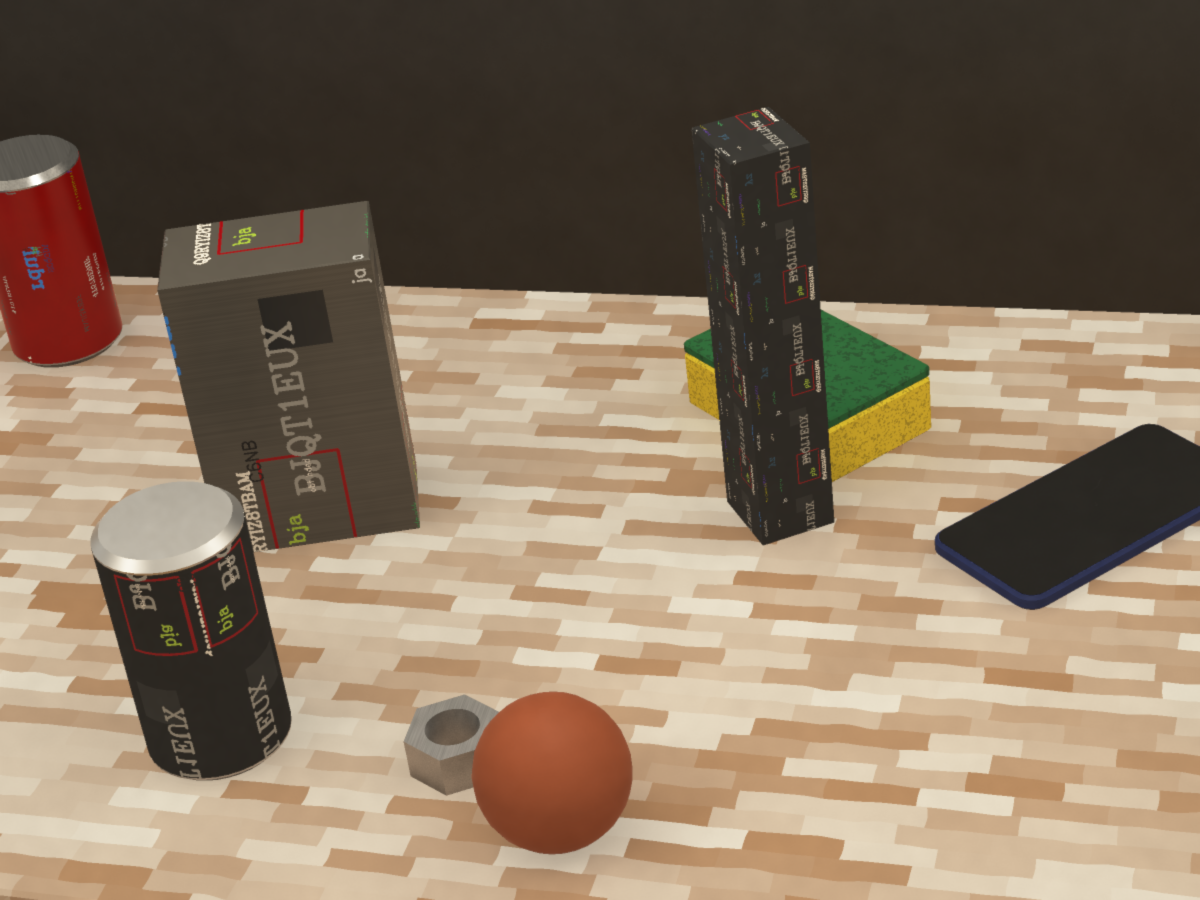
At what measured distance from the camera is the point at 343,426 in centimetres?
114.7

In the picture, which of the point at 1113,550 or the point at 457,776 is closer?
the point at 457,776

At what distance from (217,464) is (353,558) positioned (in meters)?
0.08

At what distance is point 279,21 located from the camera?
152.7 cm

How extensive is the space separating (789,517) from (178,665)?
12.28 inches

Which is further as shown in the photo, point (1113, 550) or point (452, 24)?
point (452, 24)

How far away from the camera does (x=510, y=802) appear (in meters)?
0.94

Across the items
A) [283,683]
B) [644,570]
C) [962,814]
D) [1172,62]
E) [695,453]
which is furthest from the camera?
[1172,62]

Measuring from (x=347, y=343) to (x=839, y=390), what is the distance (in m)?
0.25

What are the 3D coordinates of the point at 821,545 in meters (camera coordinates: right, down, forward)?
(0.108, 0.047, 1.136)

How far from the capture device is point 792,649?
107.1 centimetres

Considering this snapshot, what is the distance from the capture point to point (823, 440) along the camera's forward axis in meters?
1.12

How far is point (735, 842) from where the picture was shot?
3.178 ft

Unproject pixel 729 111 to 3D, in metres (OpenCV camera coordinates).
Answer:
(0.082, -0.215, 1.480)

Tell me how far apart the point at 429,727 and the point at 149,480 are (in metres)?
0.30

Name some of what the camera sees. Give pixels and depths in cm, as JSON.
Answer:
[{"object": "can", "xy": [52, 256], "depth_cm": 132.2}, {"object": "phone", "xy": [1080, 518], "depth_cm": 111.7}]

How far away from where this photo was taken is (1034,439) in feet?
3.91

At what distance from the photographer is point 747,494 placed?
1.14 metres
